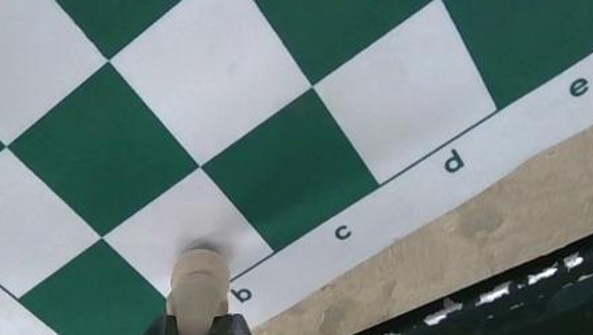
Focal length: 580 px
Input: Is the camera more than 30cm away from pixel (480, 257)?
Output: nope
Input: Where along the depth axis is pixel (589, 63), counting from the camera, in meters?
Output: 0.163m
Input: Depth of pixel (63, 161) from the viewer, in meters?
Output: 0.151m
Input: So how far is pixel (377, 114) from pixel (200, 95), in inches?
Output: 1.9in
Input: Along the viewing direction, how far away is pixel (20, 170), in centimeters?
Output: 15.1cm
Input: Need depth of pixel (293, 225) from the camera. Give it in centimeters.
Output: 17.2cm
